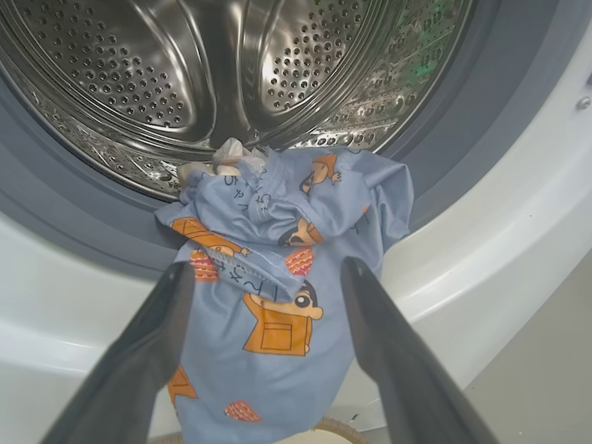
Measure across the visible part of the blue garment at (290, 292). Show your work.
Physical span ≈ 16.9 cm
Endpoints: (281, 152), (299, 431)
Span in the image = √((299 - 281)² + (431 - 152)²) = 280 px
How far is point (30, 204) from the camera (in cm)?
18.0
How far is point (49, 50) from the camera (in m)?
0.469
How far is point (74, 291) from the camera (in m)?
0.216
